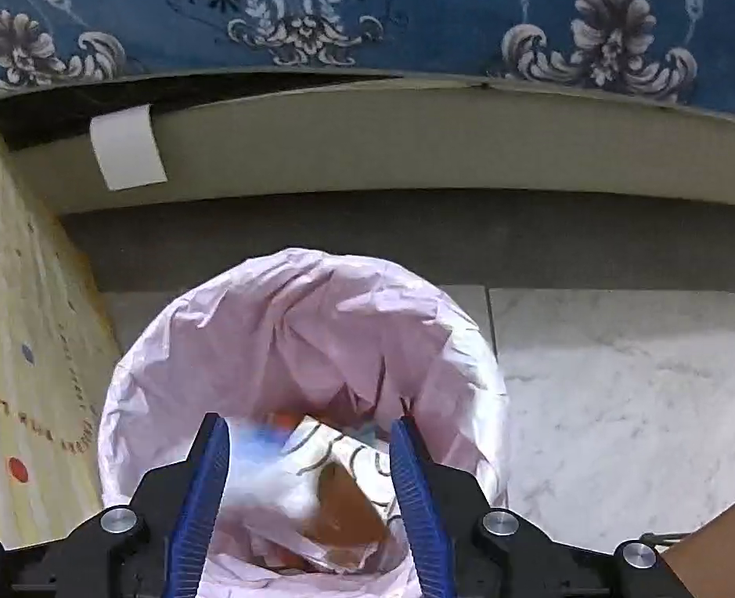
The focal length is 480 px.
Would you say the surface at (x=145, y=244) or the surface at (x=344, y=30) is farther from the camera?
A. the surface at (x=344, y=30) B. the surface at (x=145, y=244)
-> B
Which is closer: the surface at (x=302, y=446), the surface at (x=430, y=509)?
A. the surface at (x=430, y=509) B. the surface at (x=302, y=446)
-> A
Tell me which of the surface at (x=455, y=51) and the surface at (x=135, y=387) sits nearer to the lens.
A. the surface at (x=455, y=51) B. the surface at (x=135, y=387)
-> B
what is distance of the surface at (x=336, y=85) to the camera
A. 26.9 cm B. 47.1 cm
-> B
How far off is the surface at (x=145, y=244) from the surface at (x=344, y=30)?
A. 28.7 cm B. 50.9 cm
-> B
